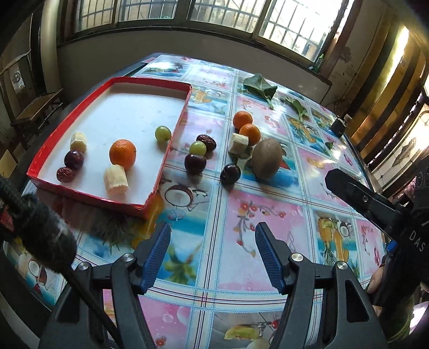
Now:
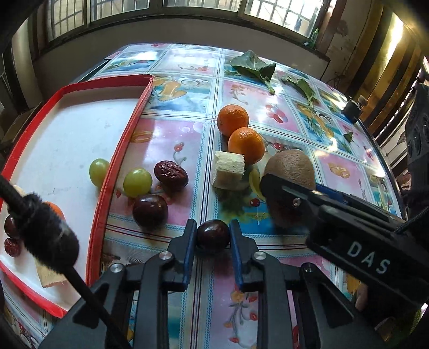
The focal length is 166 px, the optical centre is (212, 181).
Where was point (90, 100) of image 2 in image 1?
[140, 92]
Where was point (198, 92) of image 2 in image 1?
[220, 101]
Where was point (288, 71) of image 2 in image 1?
[288, 92]
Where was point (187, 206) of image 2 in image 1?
[214, 161]
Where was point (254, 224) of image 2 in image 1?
[252, 176]
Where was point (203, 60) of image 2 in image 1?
[222, 78]
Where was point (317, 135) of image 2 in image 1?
[301, 139]
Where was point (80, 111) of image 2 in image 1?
[133, 98]
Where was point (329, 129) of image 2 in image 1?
[313, 137]
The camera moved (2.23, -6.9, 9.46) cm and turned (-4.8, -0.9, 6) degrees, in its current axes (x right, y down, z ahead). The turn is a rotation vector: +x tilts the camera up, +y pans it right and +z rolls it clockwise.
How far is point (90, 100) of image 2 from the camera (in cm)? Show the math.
Same point in image 1: (140, 92)
Lens distortion: too large to triangulate
Depth ≈ 18.5 cm
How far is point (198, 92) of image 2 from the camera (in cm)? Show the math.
Same point in image 1: (220, 101)
Lens distortion: too large to triangulate
Depth ≈ 22.7 cm
